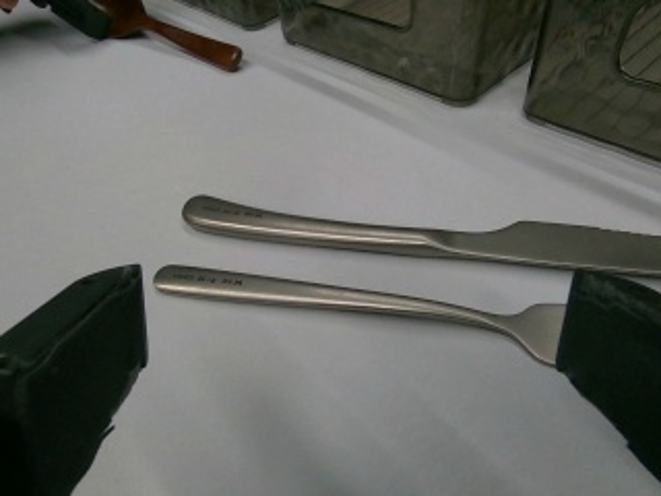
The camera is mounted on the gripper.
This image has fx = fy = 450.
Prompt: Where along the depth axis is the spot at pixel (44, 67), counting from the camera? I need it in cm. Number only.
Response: 32.4

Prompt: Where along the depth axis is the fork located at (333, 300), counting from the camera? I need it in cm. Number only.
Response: 15.9

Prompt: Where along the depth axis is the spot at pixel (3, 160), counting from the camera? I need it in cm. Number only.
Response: 25.0

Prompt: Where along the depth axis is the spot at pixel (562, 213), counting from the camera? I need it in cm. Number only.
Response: 17.1

